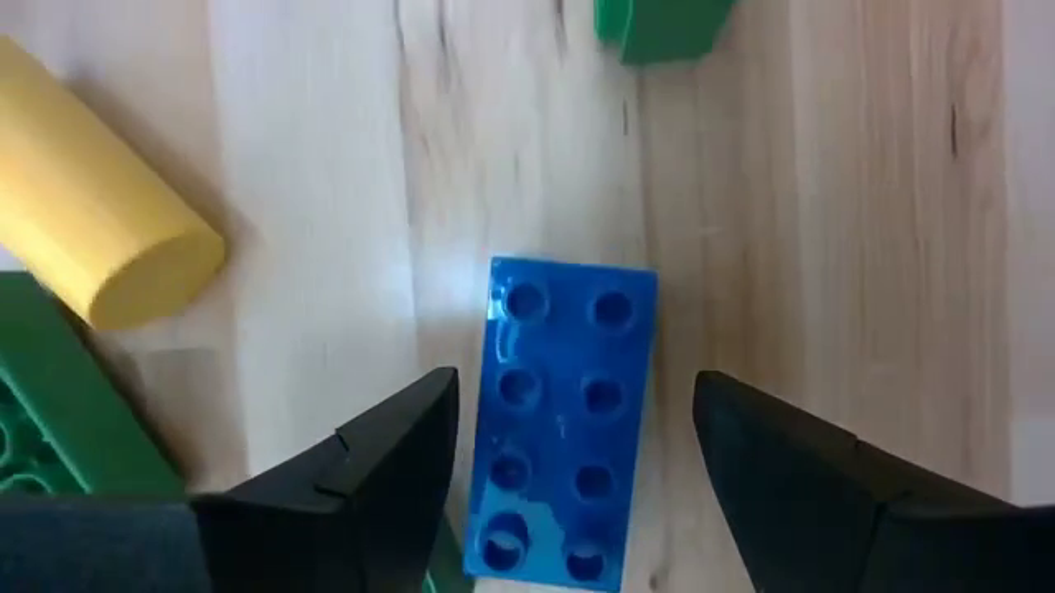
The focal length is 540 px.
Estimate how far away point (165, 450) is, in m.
0.13
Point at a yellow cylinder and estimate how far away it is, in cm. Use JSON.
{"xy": [107, 247], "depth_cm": 9.9}
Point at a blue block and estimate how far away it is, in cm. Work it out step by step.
Position in the image: (561, 419)
Edges: (479, 417), (638, 432)
Size in pixels = sqrt((638 - 479)^2 + (432 - 417)^2) = 160 px
Physical size: about 3.0 cm
Depth = focal length * physical size / size in pixels = 540 * 3.0 / 160 = 10.1 cm
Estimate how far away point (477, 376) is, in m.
0.12
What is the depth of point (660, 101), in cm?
11.9
